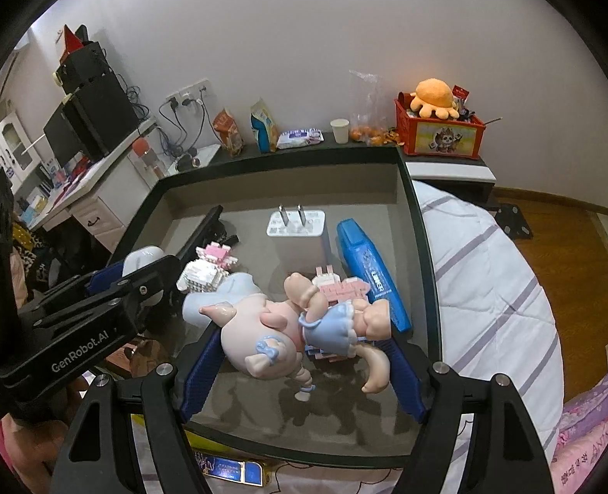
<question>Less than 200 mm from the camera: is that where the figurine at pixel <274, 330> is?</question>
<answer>yes</answer>
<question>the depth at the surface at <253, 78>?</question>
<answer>802 mm</answer>
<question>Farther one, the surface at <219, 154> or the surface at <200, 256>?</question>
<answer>the surface at <219, 154></answer>
